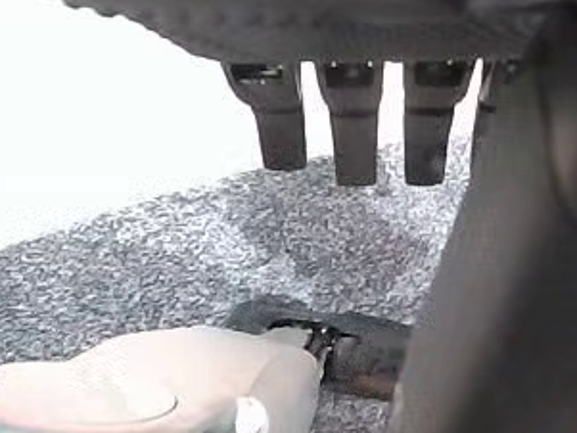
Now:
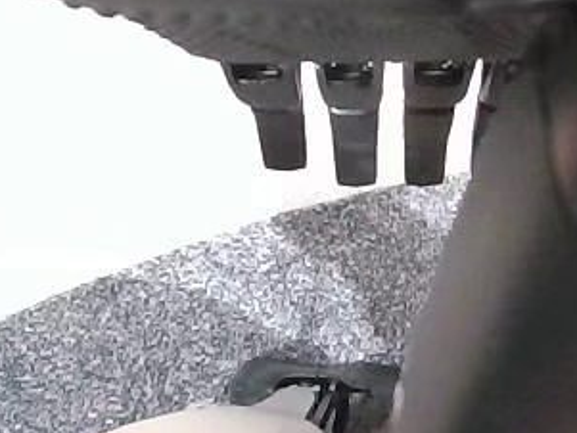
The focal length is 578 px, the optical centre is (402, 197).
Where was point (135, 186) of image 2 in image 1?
[138, 128]
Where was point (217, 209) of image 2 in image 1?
[218, 156]
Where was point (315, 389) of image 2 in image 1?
[307, 331]
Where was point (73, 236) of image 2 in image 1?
[75, 172]
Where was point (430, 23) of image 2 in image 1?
on the gripper
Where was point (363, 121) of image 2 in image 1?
on the gripper
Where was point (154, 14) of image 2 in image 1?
on the gripper
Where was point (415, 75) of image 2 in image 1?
on the gripper
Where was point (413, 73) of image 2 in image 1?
on the gripper
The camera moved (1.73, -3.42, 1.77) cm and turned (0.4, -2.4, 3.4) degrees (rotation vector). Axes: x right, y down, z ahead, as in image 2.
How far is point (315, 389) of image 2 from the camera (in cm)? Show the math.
Same point in image 1: (307, 331)
Lens distortion: small
Without the rotation = (307, 331) rotated by (-0.4, 2.4, -3.4) degrees = (340, 339)
Shift in y = 339 - 389 = -50 px
Pixels from centre = 339 - 197 = 142 px
Depth = (focal length * move down - pixels from centre * move ahead) / shift = (578 * (-3.42) - 142 * 1.77) / (-50) = (-1976.76 - 251.34) / (-50) = -2228.1 / (-50) = 44.6 cm
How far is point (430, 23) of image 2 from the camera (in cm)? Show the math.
Same point in image 1: it moves with the camera, so can't triangulate
Depth: about 6.9 cm
